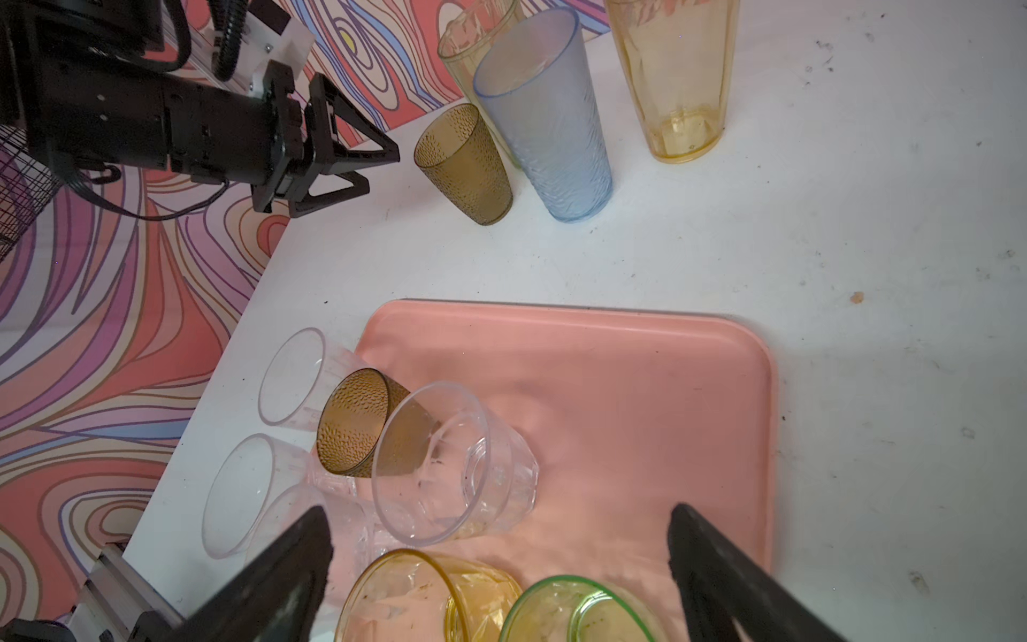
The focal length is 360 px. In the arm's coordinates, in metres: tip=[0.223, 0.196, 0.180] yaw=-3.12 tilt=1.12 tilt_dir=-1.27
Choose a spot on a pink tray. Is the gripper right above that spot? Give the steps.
Pink tray: at (636, 397)
Spot straight below the gripper: (625, 547)
Gap right in the image ≈ 0.025 m
Gap up in the image ≈ 0.082 m
Image right, in the arm's axes = (cos(yaw), sin(yaw)) = (cos(-3.12), sin(-3.12)) = (-1.000, -0.022)
Image up, in the arm's axes = (-sin(yaw), cos(yaw)) = (0.022, -1.000)
Move = gap right · image right + gap up · image up = 0.025 · (-1.000, -0.022) + 0.082 · (0.022, -1.000) = (-0.023, -0.083) m
New position = tip + move = (0.223, 0.196) + (-0.023, -0.083) = (0.200, 0.113) m
Length of the move = √((-0.023)² + (-0.083)²) = 0.086 m
Lined up (within 0.02 m)? 0.086 ≥ 0.02, so no
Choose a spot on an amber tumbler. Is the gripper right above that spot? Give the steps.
Amber tumbler: at (365, 397)
Spot straight below the gripper: (625, 547)
Gap right in the image ≈ -0.154 m
Gap up in the image ≈ 0.092 m
Image right, in the arm's axes = (cos(yaw), sin(yaw)) = (cos(-3.12), sin(-3.12)) = (-1.000, -0.022)
Image up, in the arm's axes = (-sin(yaw), cos(yaw)) = (0.022, -1.000)
Move = gap right · image right + gap up · image up = -0.154 · (-1.000, -0.022) + 0.092 · (0.022, -1.000) = (0.156, -0.089) m
New position = tip + move = (0.223, 0.196) + (0.156, -0.089) = (0.379, 0.107) m
Length of the move = √(0.156² + (-0.089)²) = 0.180 m
Lined up (within 0.02 m)? 0.180 ≥ 0.02, so no
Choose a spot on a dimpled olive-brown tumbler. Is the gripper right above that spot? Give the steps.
Dimpled olive-brown tumbler: at (458, 159)
Spot straight below the gripper: (625, 547)
Gap right in the image ≈ -0.070 m
Gap up in the image ≈ 0.285 m
Image right, in the arm's axes = (cos(yaw), sin(yaw)) = (cos(-3.12), sin(-3.12)) = (-1.000, -0.022)
Image up, in the arm's axes = (-sin(yaw), cos(yaw)) = (0.022, -1.000)
Move = gap right · image right + gap up · image up = -0.070 · (-1.000, -0.022) + 0.285 · (0.022, -1.000) = (0.076, -0.283) m
New position = tip + move = (0.223, 0.196) + (0.076, -0.283) = (0.299, -0.087) m
Length of the move = √(0.076² + (-0.283)²) = 0.293 m
Lined up (within 0.02 m)? 0.293 ≥ 0.02, so no
